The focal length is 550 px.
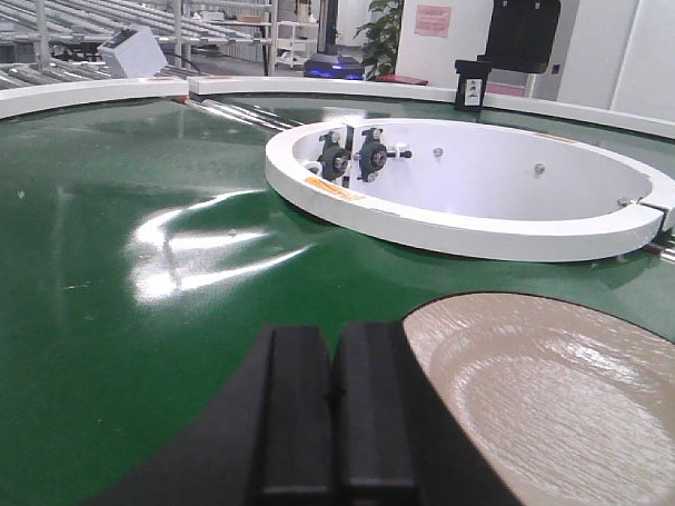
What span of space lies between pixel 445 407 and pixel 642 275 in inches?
22.63

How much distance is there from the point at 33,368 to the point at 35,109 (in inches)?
30.95

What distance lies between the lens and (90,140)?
85.9 centimetres

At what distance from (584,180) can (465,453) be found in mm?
986

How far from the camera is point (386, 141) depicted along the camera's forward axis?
1.052 metres

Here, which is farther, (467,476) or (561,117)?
(561,117)

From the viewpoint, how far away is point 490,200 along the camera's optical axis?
1.089 meters

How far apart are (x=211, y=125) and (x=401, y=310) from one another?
697 millimetres

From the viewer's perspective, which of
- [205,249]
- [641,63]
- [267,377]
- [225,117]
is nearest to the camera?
[267,377]

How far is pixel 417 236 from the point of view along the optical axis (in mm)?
575

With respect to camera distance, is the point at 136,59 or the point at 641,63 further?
the point at 641,63

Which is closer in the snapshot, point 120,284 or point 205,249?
point 120,284

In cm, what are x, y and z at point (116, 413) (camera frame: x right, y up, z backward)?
(-13.0, -9.4, -32.8)

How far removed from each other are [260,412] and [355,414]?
0.050ft

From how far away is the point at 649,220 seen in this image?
635 mm

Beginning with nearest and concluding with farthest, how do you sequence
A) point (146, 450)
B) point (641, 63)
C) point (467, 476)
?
point (467, 476), point (146, 450), point (641, 63)

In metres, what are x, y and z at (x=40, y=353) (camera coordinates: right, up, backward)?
(-0.199, -0.067, -0.371)

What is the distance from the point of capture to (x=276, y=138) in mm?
840

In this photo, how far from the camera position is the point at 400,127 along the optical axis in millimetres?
1063

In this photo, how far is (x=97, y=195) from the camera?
2.124 ft

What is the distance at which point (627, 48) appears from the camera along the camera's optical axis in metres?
3.195

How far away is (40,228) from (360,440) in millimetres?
557

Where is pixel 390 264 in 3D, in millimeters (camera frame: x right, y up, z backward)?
(53, -11, -550)
